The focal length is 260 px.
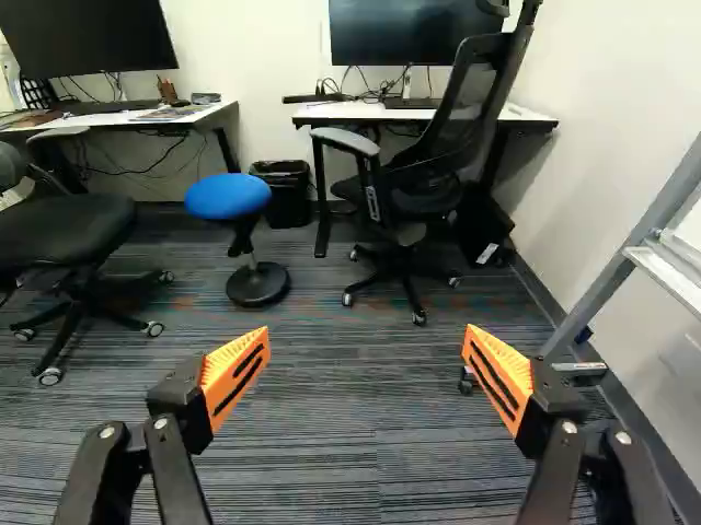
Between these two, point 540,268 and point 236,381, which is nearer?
point 236,381

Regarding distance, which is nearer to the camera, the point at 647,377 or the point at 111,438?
the point at 111,438

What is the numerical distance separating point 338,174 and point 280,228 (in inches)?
22.45

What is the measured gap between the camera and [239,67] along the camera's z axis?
1.454 m

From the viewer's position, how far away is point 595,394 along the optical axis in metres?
0.972

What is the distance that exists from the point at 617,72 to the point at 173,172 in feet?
8.016

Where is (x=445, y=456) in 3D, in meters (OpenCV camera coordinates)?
(0.273, 0.587, 0.824)

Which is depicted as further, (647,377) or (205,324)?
(205,324)

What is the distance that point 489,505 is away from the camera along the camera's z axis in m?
0.729

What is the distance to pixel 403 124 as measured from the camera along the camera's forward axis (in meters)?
1.188

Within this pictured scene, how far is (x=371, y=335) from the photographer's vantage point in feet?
3.896

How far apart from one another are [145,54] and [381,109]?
118.9cm

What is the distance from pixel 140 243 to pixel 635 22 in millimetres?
2647

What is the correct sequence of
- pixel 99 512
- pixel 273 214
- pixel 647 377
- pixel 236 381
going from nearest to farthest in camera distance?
pixel 99 512 < pixel 236 381 < pixel 647 377 < pixel 273 214

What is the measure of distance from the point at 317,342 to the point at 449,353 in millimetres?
578

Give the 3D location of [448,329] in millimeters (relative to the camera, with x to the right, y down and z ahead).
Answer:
(413, 260, 1213)

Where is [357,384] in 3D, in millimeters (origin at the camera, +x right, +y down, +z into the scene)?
(-10, 429, 1008)

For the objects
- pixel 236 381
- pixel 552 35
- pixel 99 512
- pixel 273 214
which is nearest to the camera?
pixel 99 512

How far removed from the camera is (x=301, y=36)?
1377 mm

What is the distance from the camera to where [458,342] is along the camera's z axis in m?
1.164

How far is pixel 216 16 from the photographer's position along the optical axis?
1.318 metres

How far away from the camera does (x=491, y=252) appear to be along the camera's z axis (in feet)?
4.865

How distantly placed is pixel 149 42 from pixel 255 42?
50.2 cm
